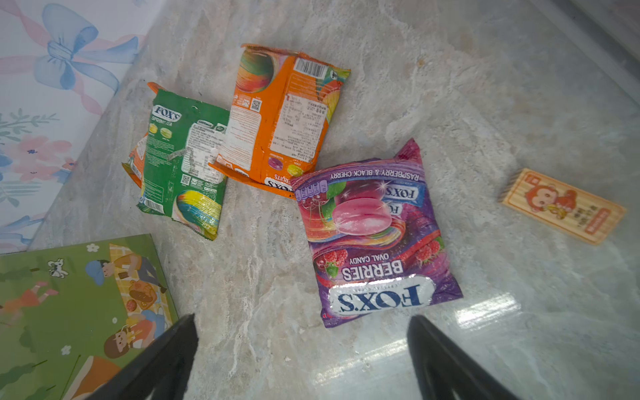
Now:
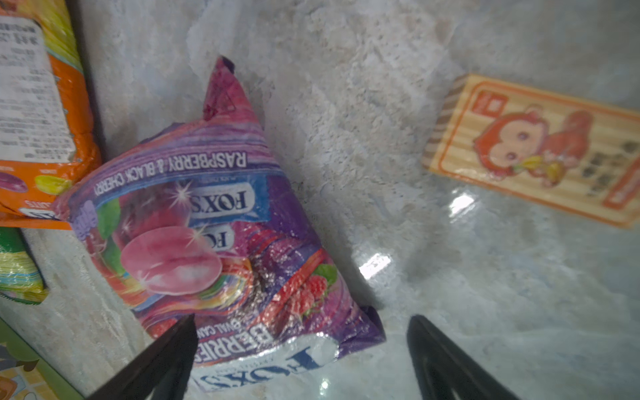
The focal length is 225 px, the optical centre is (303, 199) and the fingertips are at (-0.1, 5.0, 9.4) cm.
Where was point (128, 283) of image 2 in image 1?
[327, 224]
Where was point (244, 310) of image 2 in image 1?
[393, 249]
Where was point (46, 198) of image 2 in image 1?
[287, 176]
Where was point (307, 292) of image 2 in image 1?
[429, 248]
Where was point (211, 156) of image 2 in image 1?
[404, 173]
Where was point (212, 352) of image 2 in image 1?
[361, 273]
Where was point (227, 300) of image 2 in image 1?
[387, 241]
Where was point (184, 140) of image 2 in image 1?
[392, 164]
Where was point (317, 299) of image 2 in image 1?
[432, 254]
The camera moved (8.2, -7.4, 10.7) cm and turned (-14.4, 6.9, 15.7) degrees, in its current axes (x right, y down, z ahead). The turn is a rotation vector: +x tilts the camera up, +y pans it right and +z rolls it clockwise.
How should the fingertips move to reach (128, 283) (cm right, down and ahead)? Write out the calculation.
Match in image 1: (327, 224)
Lens distortion: small
Without the rotation = (327, 224) rotated by (14.4, -6.9, -15.7) degrees = (298, 164)
Shift in x = 298 - 128 = 170 px
Pixels from centre = 298 - 303 = -5 px
Depth = (focal length * move right - pixels from centre * move ahead) / shift = (225 * 8.2 - (-5) * 10.7) / 170 = (1845 - (-53.5)) / 170 = 1898.5 / 170 = 11.2 cm
Right of the camera ~ -8.7 cm
Down from the camera ~ 3.9 cm
Offset = (right, down, depth) - fingertips = (-8.7, 3.9, 11.2) - (-0.1, 5.0, 9.4) = (-8.6, -1.1, 1.8) cm
Between the fingers? no
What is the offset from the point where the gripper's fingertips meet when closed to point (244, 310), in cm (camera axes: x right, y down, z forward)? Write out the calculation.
Match in image 1: (393, 249)
Lens distortion: small
Without the rotation = (393, 249) rotated by (14.4, -6.9, -15.7) degrees = (364, 170)
Shift in y = 170 - 310 = -140 px
Pixels from centre = 170 - 199 = -29 px
Depth = (focal length * move down - pixels from centre * move ahead) / shift = (225 * (-7.4) - (-29) * 10.7) / (-140) = (-1665 - (-310.3)) / (-140) = -1354.7 / (-140) = 9.7 cm
Right of the camera ~ -2.5 cm
Down from the camera ~ 4.4 cm
Offset = (right, down, depth) - fingertips = (-2.5, 4.4, 9.7) - (-0.1, 5.0, 9.4) = (-2.4, -0.6, 0.3) cm
Between the fingers? maybe
